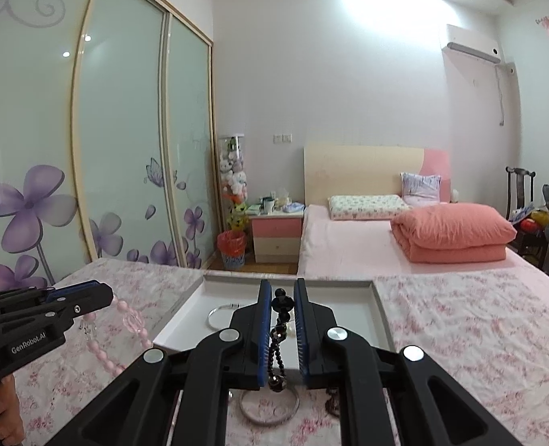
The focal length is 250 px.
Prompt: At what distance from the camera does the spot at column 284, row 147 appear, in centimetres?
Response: 230.0 cm

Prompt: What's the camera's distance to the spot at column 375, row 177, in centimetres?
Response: 214.9 cm

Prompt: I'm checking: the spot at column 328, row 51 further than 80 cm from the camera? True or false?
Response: true

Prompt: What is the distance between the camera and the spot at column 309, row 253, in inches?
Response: 53.9 in

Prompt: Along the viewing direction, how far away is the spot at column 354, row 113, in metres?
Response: 2.101 m

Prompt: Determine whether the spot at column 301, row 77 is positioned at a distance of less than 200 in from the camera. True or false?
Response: true

